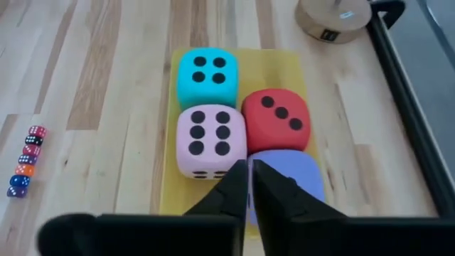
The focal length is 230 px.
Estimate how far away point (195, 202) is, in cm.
31.1
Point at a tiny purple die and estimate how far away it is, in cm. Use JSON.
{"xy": [27, 159], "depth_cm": 30.5}
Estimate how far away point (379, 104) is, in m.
0.398
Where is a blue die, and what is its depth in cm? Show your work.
Pixel: (207, 75)
Endpoints: (177, 79), (238, 79)
Apparent span = 238 − 177 = 61 px
Physical span ≈ 7.8 cm
Distance from the camera = focal length × physical span ÷ apparent span = 230 × 7.8 ÷ 61 = 29.4 cm
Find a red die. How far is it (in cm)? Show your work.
Pixel: (275, 113)
Endpoints: (245, 122), (309, 118)
Apparent span = √((309 − 245)² + (122 − 118)²) = 64 px
Physical span ≈ 7.8 cm
Distance from the camera = focal length × physical span ÷ apparent span = 230 × 7.8 ÷ 64 = 28.0 cm
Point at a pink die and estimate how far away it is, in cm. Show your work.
Pixel: (210, 124)
Endpoints: (176, 141), (245, 141)
Apparent span = 245 − 176 = 69 px
Physical span ≈ 7.8 cm
Distance from the camera = focal length × physical span ÷ apparent span = 230 × 7.8 ÷ 69 = 26.0 cm
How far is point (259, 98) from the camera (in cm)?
28.9
